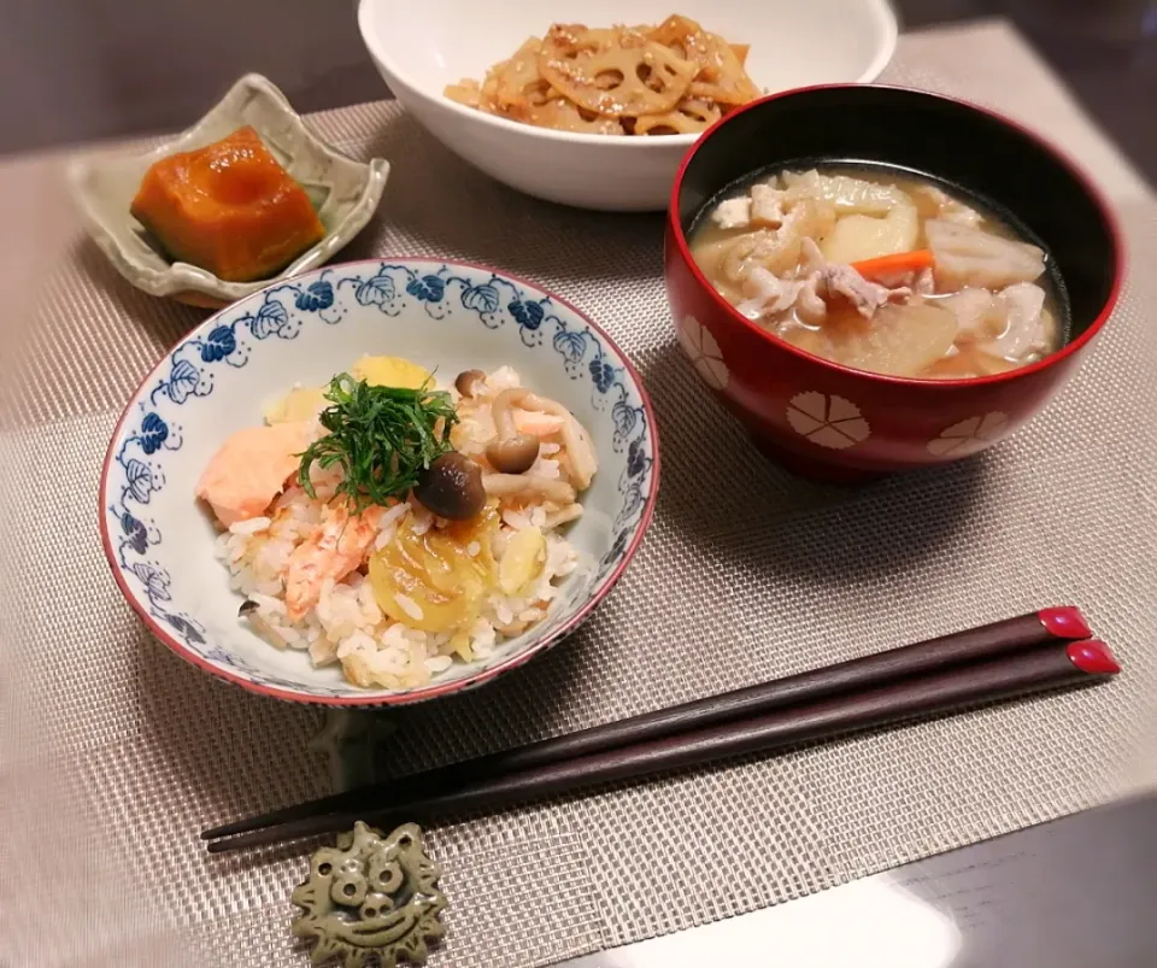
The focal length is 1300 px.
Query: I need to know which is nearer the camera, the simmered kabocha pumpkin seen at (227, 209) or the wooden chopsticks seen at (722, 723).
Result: wooden chopsticks
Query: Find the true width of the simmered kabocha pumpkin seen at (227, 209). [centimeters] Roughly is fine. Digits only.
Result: 5
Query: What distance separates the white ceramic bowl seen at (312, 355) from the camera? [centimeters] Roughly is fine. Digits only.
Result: 34
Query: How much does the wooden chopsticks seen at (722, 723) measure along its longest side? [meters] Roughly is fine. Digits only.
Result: 0.21
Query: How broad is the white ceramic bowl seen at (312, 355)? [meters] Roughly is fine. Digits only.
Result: 0.13
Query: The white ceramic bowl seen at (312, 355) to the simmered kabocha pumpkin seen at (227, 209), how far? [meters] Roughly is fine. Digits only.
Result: 0.06
